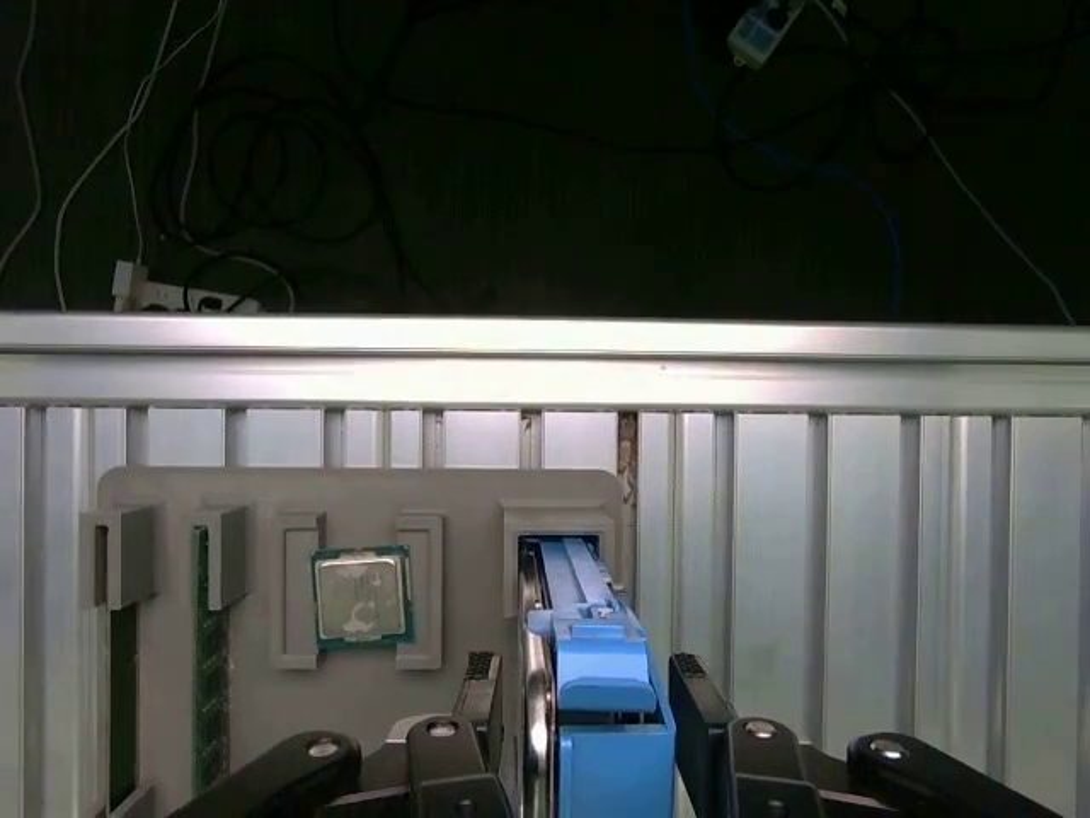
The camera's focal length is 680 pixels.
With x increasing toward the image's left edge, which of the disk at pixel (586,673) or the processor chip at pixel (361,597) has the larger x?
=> The processor chip.
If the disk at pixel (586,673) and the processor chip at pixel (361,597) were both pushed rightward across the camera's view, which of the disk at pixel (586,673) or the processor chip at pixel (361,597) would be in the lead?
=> The disk.
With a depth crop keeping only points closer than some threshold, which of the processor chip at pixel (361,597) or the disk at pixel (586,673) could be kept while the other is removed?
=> The disk.
